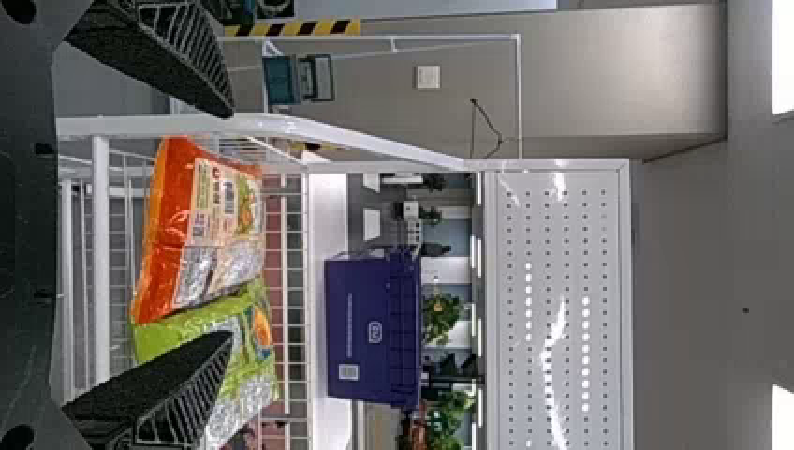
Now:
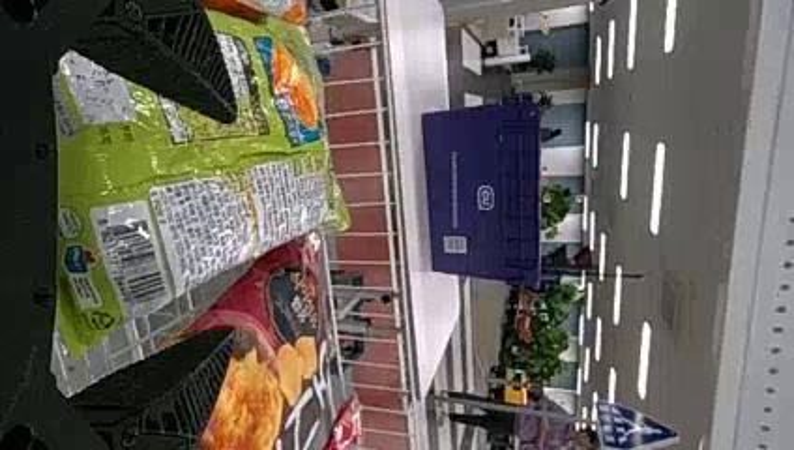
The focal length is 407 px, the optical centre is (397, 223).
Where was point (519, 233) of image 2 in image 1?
[401, 363]
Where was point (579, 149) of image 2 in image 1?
[466, 259]
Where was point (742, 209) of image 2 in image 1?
[488, 391]
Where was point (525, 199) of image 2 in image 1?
[406, 334]
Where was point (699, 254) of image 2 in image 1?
hidden
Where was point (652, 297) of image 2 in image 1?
hidden
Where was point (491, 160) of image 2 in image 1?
[380, 301]
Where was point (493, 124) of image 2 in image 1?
[382, 274]
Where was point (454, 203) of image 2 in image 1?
[348, 336]
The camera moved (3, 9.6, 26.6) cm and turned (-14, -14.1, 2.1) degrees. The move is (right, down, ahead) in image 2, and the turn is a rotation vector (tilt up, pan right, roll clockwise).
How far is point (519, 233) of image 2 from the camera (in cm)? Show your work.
Match in image 1: (401, 363)
Lens distortion: small
Without the rotation = (401, 363) rotated by (14, 14.1, -2.1) degrees = (504, 259)
Disparity in y = 259 - 233 = 26 px
Pixels from centre = 259 - 223 = 36 px
Depth = (focal length * move down - pixels from centre * move ahead) / disparity = (407 * 9.6 - 36 * 26.6) / 26 = (3907.2 - 957.6) / 26 = 2949.6 / 26 = 113.4 cm
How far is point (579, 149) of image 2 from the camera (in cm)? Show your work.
Match in image 1: (466, 259)
Lens distortion: small
Without the rotation = (466, 259) rotated by (14, 14.1, -2.1) degrees = (577, 153)
Disparity in y = 153 - 149 = 4 px, too small to triangulate
Estimated depth ≈ 958.1 cm
